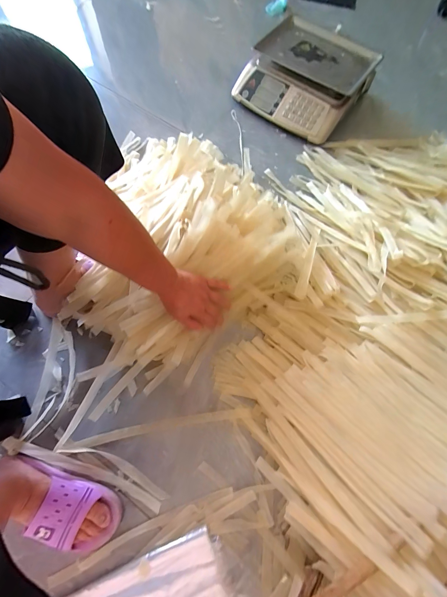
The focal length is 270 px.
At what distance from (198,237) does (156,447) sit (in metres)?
0.423

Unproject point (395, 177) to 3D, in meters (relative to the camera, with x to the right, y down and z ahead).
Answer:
(0.472, -0.330, 0.750)

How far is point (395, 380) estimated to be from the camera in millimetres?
514

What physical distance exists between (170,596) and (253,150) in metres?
1.026

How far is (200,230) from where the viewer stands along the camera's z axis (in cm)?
53.1

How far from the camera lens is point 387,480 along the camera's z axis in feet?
1.422

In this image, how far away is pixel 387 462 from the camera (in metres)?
0.447

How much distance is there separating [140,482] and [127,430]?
95mm

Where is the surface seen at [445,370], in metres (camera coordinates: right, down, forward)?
(0.421, 0.137, 0.519)

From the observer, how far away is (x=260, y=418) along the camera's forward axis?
563 mm

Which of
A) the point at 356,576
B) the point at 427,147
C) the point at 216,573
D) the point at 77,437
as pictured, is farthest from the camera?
the point at 427,147

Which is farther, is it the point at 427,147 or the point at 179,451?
the point at 427,147

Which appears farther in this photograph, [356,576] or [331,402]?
[331,402]

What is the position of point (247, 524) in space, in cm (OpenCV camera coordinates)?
(4.3, 41.2, 49.9)

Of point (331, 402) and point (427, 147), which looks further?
point (427, 147)

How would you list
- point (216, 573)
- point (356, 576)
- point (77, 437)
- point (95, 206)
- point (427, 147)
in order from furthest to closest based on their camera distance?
point (427, 147) > point (77, 437) > point (216, 573) > point (356, 576) > point (95, 206)

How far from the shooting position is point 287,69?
822 mm

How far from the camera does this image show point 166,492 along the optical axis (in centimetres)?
51.4

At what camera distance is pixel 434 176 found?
731 millimetres

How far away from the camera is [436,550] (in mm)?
395

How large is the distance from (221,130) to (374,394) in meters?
0.837

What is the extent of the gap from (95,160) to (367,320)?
0.565 meters

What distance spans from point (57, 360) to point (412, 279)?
80.8 cm
